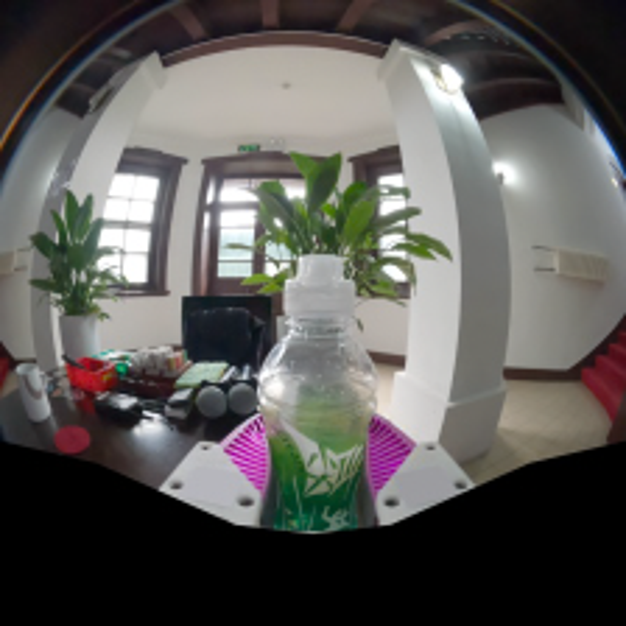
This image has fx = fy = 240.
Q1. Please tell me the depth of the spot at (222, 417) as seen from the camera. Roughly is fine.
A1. Approximately 15 inches.

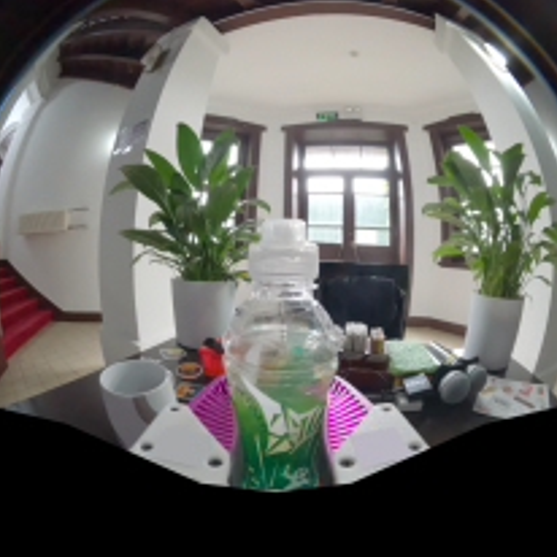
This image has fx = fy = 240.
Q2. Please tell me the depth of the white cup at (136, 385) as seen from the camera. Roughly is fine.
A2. Approximately 9 inches.

